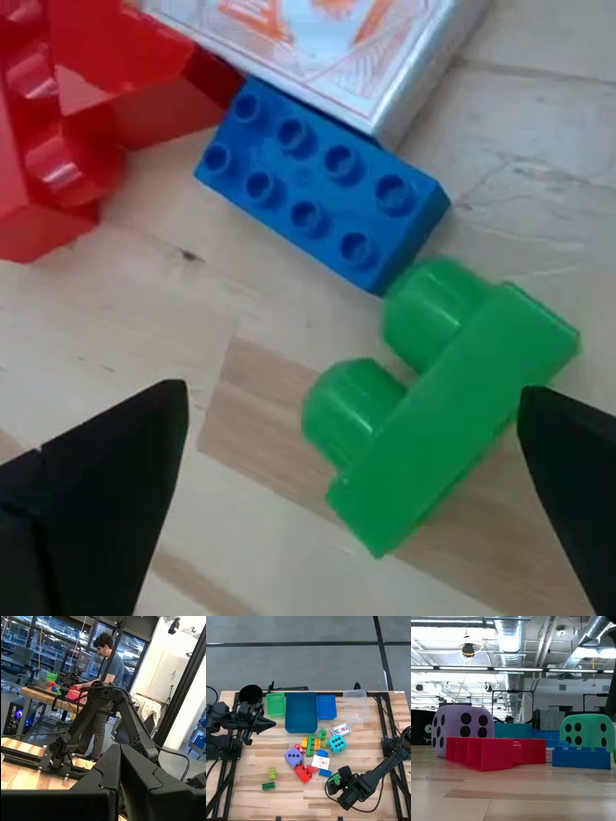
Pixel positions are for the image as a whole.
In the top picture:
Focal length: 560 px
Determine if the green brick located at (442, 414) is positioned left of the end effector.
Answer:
No.
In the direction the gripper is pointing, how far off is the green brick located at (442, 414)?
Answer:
7 mm.
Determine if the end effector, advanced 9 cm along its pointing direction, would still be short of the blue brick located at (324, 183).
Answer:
No.
